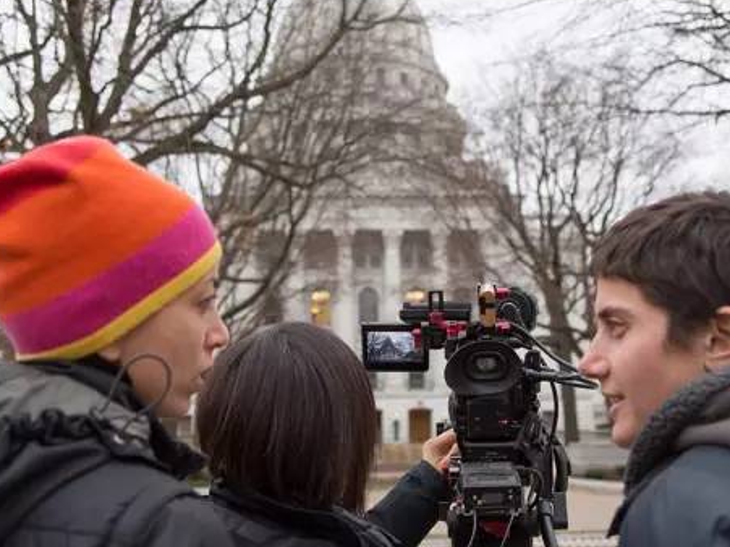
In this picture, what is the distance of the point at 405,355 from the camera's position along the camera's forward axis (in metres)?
3.05

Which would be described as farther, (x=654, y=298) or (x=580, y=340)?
(x=580, y=340)

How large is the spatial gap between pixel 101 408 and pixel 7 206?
1.25 ft

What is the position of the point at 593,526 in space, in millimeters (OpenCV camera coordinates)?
(3369, 3739, 15254)

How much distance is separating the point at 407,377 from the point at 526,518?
192 ft

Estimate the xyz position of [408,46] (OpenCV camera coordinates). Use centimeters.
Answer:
(64, -332, 1515)

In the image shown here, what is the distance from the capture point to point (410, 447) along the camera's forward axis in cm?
4810

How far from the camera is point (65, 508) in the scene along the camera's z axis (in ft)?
4.79

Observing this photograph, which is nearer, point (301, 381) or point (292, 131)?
point (301, 381)

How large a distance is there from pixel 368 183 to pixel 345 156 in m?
8.44

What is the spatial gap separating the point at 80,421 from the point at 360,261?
57.0 m

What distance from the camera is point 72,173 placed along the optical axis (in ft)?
5.45

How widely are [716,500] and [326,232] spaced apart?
31847mm

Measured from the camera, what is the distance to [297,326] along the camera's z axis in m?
2.37

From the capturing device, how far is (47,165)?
1.66 metres

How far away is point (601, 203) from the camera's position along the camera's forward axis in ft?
86.5

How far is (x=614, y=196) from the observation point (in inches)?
1039

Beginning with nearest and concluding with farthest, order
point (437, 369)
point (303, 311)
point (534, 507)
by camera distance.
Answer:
point (534, 507) → point (303, 311) → point (437, 369)

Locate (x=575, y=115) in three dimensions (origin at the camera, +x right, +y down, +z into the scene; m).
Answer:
(4.68, -3.51, 22.98)

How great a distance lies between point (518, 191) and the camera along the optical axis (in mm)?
26797

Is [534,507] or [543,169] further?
[543,169]

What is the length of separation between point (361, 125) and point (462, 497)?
13.6m

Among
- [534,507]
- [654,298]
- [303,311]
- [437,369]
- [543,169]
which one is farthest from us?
[437,369]
